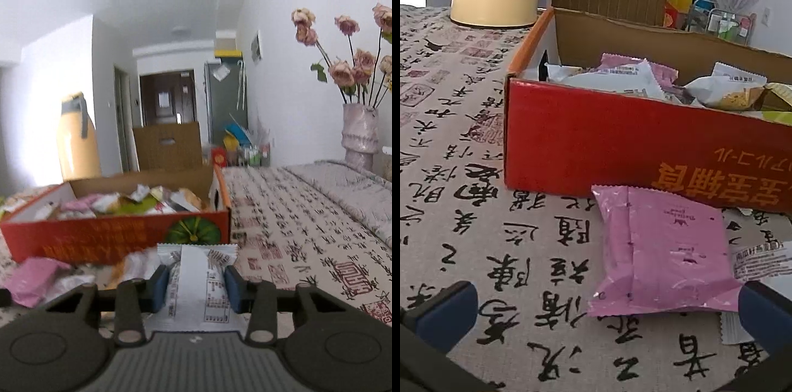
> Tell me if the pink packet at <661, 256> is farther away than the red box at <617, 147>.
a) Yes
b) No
b) No
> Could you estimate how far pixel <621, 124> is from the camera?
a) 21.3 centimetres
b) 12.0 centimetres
a) 21.3 centimetres
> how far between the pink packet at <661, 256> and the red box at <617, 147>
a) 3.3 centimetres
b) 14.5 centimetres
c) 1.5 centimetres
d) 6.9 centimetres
d) 6.9 centimetres
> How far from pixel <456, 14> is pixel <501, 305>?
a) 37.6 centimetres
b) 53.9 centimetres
b) 53.9 centimetres
